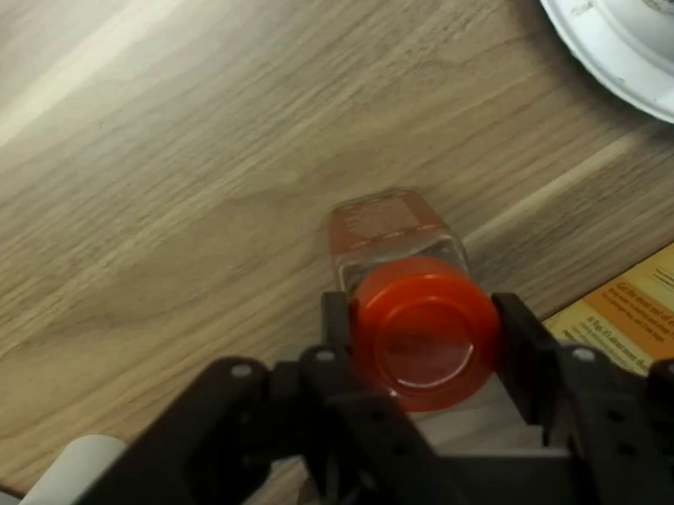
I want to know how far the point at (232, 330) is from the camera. 27.0 centimeters
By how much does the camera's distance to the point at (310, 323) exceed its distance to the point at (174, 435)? 17.4 centimeters
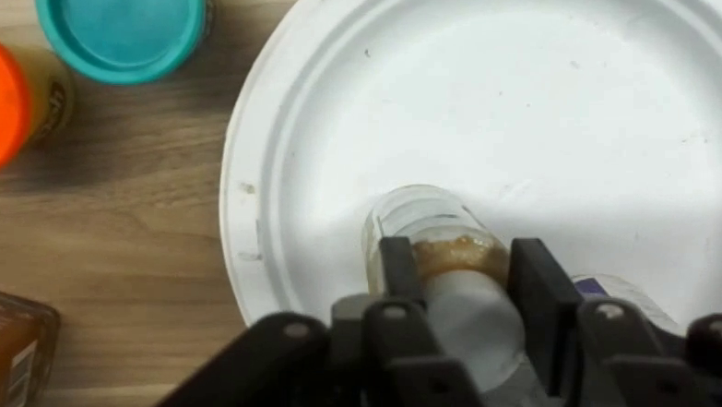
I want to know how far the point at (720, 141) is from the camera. 25.2 centimeters
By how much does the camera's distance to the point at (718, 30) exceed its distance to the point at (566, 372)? 9.3 centimeters
